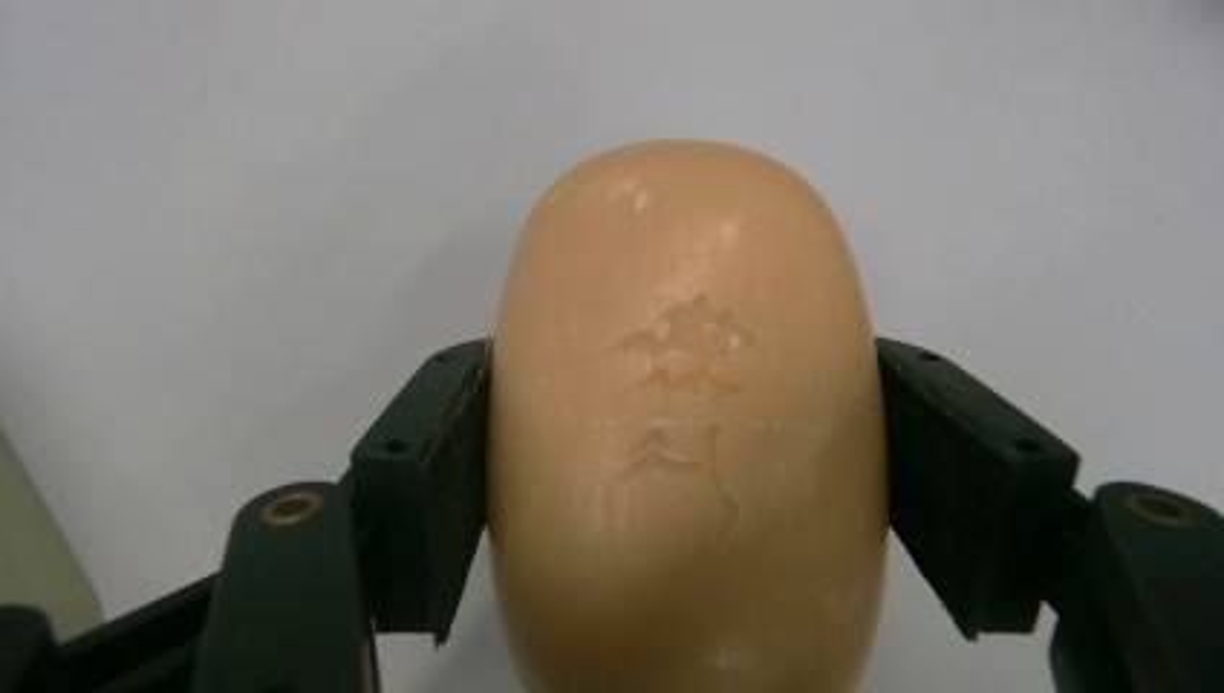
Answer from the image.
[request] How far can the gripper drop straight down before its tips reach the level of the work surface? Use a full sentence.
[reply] To bring its tips level with the work surface, the hand must descend 3.1cm.
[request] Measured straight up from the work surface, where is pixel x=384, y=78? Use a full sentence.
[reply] Pixel x=384, y=78 is 0.0cm above the work surface.
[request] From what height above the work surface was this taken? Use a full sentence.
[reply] The camera is 14.2cm above the work surface.
